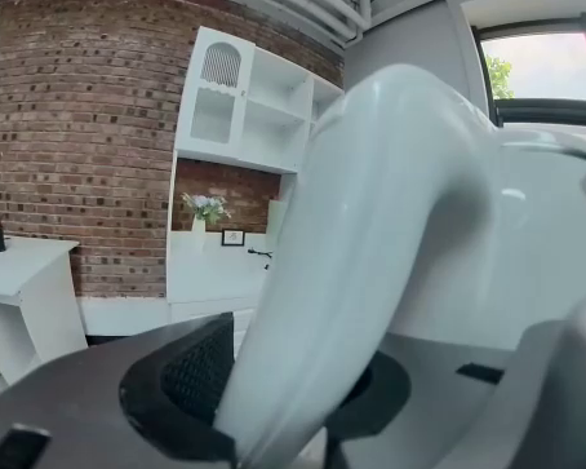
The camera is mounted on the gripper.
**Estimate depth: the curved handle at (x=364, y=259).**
5.1 centimeters.

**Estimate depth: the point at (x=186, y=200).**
89.1 centimeters.

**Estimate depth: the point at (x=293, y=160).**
117.0 centimeters.

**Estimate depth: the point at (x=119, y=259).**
91.1 centimeters.

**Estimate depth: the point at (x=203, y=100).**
71.5 centimeters.

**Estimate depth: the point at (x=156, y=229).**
101.1 centimeters.

